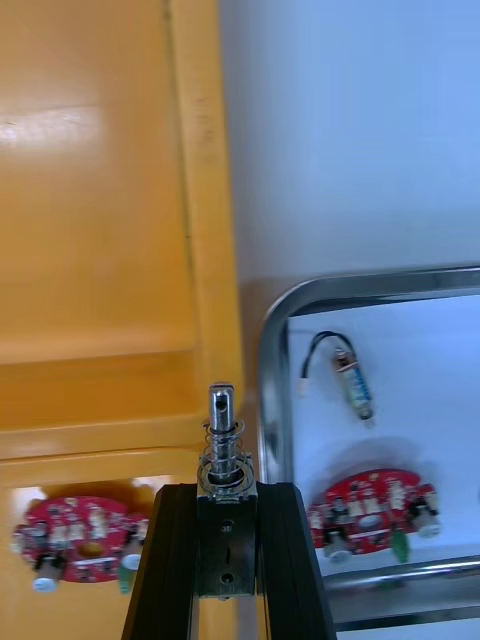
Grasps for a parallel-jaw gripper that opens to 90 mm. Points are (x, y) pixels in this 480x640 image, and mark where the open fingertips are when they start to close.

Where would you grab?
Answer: [[320, 388], [376, 369]]

